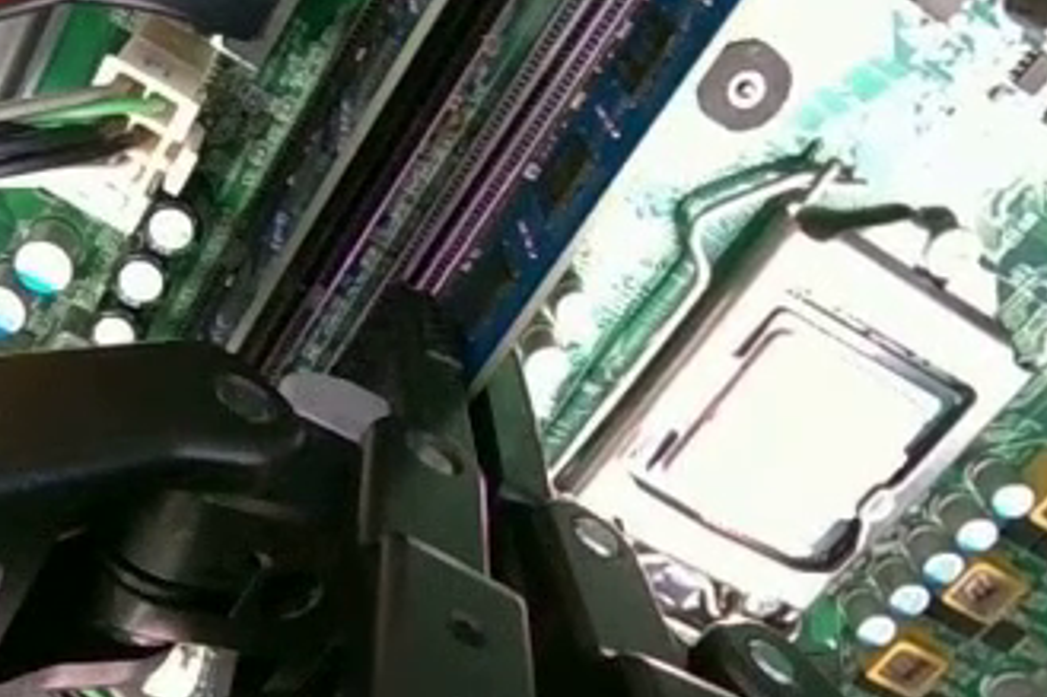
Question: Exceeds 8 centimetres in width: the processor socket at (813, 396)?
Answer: no

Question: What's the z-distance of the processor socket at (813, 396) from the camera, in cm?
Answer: 18.1 centimetres

